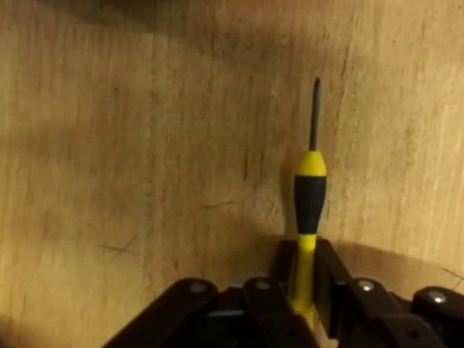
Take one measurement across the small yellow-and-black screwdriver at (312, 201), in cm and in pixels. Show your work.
True span ≈ 1.1 cm
Opposite edges: (294, 201), (324, 202)
Span in pixels = sqrt((324 - 294)^2 + (202 - 201)^2) = 30 px
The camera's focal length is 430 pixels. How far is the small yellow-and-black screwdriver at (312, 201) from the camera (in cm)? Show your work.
Distance = focal length * true span / span in pixels = 430 * 1.1 / 30 = 15.8 cm
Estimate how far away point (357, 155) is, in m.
0.168
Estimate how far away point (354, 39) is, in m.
0.160
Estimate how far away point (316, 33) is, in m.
0.159
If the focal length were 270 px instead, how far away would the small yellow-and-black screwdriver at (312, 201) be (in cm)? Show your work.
Distance = focal length * true span / span in pixels = 270 * 1.1 / 30 = 9.9 cm
